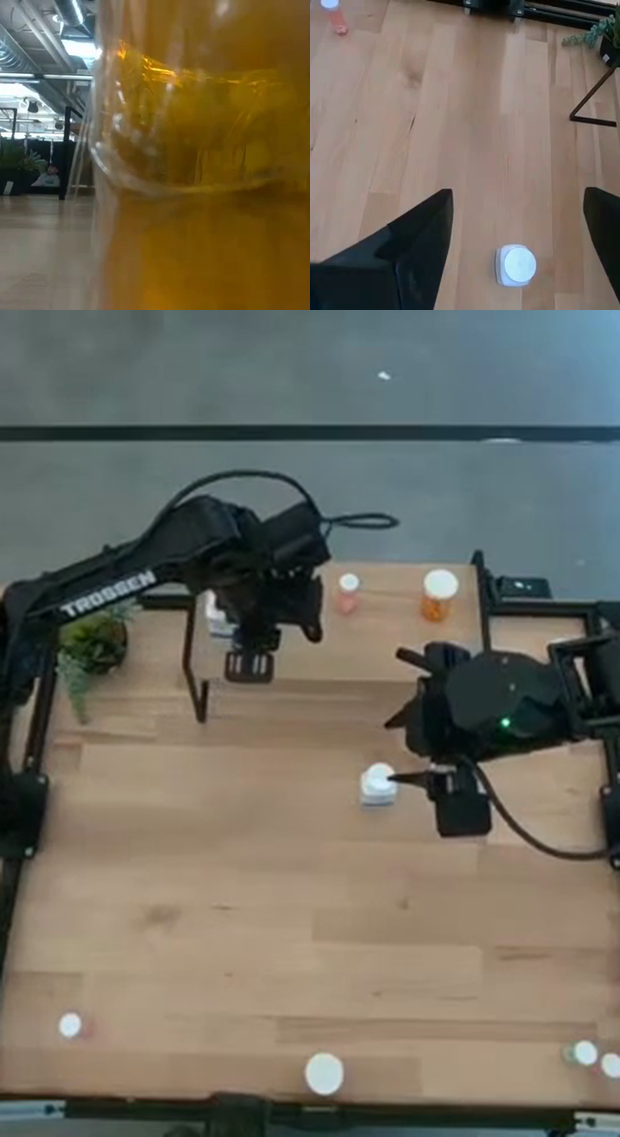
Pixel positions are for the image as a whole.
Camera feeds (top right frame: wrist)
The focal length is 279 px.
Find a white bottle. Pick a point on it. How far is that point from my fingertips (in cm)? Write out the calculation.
Where the fingertips would meet: at (522, 198), depth ≈ 10.9 cm
White bottle: at (517, 264), depth ≈ 32.4 cm
Ahead = object depth - fingertip depth = 32.4 - 10.9 = 21.5 cm
Right of the fingertips ≈ 1.5 cm
Down from the fingertips ≈ 11.4 cm
Distance = sqrt(ahead^2 + right^2 + down^2) = sqrt(21.5^2 + 1.5^2 + 11.4^2) = 24.4 cm
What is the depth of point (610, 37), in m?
0.542
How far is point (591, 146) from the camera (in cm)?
50.5
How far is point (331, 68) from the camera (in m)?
0.481
